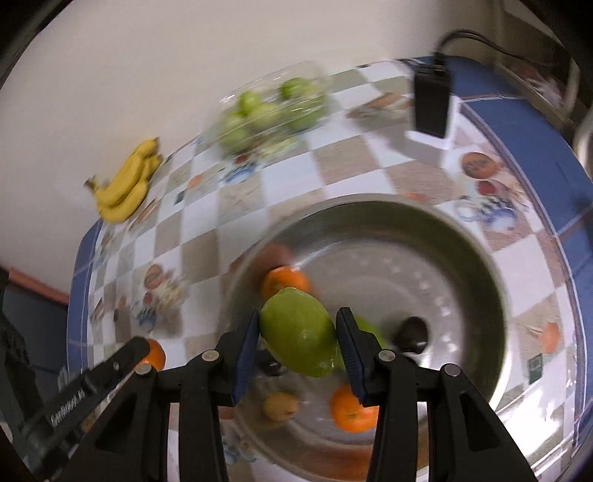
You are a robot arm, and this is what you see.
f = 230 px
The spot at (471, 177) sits 17.4 centimetres from the camera.
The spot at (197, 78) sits 28.7 centimetres from the camera.
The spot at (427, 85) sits 12.5 centimetres from the camera.
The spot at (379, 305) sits 17.4 centimetres from the camera.
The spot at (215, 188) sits 29.5 centimetres from the camera.
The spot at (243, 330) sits 9.8 centimetres from the camera.
